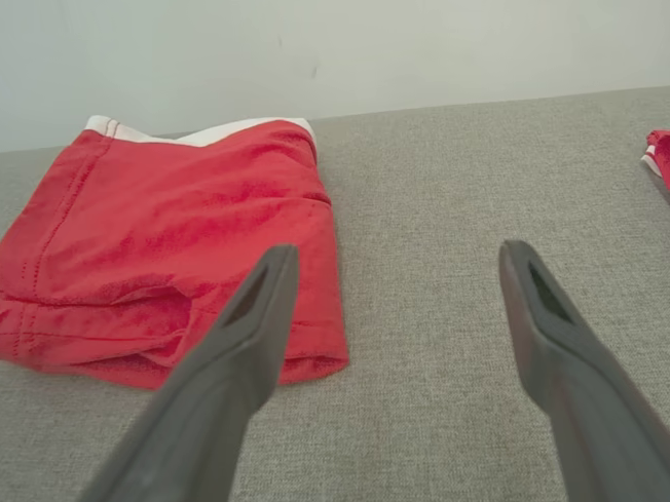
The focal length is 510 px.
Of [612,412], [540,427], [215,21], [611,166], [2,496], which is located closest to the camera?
[612,412]

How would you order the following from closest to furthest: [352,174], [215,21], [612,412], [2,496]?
[612,412], [2,496], [352,174], [215,21]

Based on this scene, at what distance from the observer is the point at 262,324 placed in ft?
0.286

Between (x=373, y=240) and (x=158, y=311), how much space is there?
11.5cm

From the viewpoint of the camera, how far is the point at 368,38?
0.588 m

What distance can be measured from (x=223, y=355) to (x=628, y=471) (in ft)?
0.194

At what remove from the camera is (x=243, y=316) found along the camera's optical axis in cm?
8.9

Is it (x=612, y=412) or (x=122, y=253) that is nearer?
(x=612, y=412)

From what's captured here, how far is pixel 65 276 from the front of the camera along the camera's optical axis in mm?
241

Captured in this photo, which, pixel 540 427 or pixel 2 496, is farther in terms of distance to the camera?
pixel 2 496

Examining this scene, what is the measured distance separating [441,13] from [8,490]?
1.842 ft

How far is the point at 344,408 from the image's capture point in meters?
0.207

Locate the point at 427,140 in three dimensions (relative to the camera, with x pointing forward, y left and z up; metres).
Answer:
(0.379, -0.072, 0.087)

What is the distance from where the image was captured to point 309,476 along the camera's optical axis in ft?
0.625

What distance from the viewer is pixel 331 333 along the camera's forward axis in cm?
21.7

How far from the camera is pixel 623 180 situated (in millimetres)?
288

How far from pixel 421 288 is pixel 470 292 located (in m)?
0.024

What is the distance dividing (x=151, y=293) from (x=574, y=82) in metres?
0.555

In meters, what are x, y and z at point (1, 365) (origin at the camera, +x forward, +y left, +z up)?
(0.264, 0.158, -0.055)

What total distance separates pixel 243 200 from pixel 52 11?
516mm

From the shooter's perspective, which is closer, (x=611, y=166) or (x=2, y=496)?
(x=2, y=496)

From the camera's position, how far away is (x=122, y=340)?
0.224 m

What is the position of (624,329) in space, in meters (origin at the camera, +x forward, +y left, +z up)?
(0.204, -0.127, -0.035)
